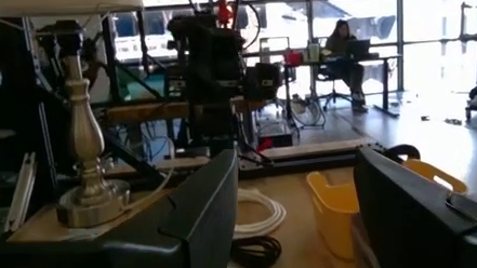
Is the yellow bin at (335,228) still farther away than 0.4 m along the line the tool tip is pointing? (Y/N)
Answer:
N.
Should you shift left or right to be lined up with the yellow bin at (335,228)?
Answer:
It's right for the yellow bin at (335,228).
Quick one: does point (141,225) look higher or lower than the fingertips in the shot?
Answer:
In the shot, point (141,225) appears lower than the fingertips.
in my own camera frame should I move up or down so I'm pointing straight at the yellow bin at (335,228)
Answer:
That's a move down.
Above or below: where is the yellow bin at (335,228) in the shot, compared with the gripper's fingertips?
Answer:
The yellow bin at (335,228) appears below the gripper's fingertips in the shot.
